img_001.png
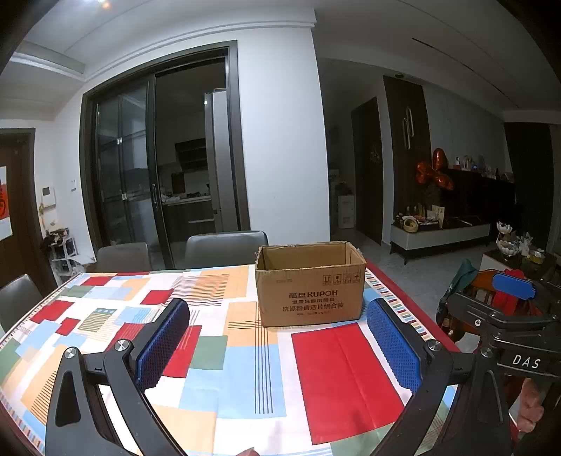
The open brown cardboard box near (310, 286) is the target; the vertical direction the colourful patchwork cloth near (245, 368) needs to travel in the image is up.
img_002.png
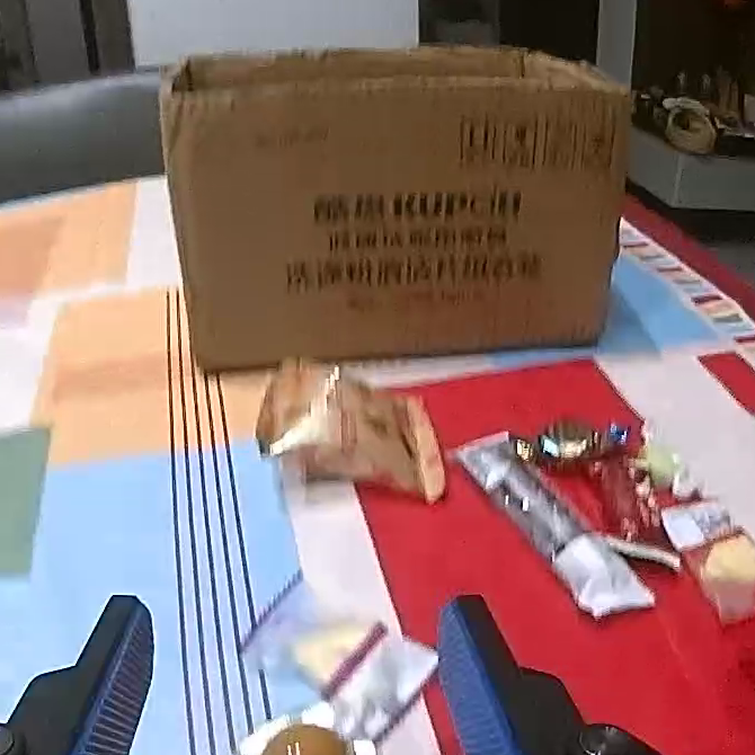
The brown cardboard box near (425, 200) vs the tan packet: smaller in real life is the tan packet.
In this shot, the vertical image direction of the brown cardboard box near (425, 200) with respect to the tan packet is up.
